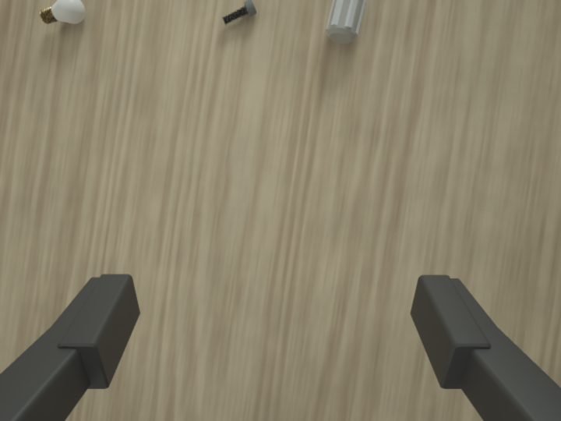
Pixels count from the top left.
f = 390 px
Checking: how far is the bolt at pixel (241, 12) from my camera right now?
33.3 cm.

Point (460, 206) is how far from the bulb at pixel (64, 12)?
37.4 cm.

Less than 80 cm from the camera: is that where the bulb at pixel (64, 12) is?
Yes.

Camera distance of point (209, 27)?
34.4 cm.

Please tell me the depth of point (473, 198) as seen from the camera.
32.4 cm.

